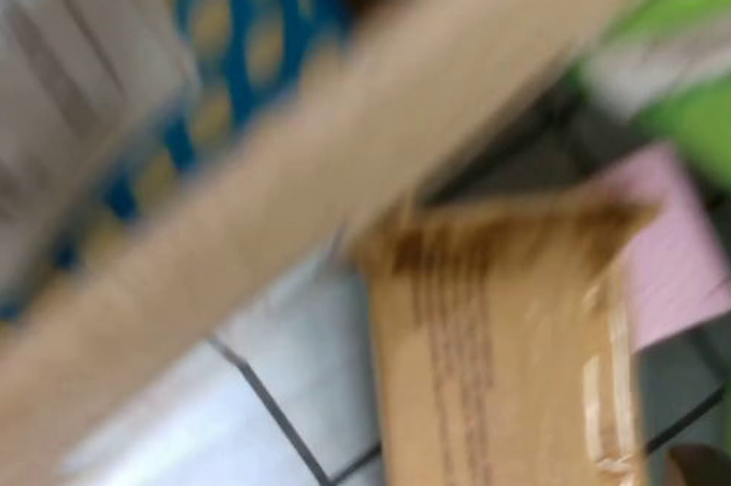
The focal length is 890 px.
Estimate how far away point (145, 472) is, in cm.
21.2
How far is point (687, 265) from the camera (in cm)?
19.8
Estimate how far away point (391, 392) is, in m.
0.193
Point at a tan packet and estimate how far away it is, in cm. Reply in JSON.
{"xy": [515, 473], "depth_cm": 19.1}
